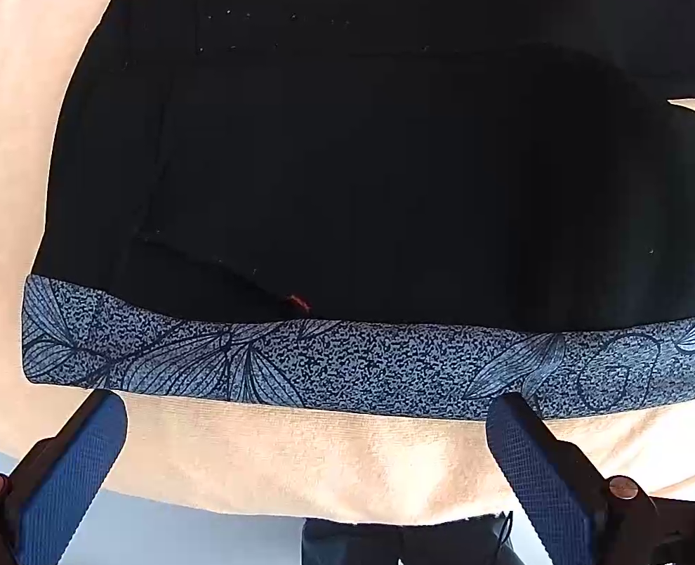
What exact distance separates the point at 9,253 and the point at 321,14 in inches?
9.41

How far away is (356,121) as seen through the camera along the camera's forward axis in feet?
0.657

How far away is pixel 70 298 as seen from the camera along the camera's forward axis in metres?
0.172

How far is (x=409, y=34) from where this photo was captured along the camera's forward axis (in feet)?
0.711

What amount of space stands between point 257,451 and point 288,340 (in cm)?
7.7

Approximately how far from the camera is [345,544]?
53.4 centimetres

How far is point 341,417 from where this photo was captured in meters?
0.213

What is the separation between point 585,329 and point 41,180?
1.017ft

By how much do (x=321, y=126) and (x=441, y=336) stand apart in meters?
0.113

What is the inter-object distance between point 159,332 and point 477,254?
0.146 m

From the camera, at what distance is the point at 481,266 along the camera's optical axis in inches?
7.38

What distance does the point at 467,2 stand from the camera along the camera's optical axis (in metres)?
0.228

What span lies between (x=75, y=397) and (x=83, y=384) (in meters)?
0.046

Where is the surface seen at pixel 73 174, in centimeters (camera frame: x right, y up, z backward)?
(-13.9, 5.5, -18.4)

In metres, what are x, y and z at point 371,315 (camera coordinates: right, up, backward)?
(0.010, -0.014, -0.188)

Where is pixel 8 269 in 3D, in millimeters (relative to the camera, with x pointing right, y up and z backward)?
(-205, 6, -203)

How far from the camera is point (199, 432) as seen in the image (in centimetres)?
20.9

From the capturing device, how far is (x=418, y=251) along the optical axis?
190 millimetres
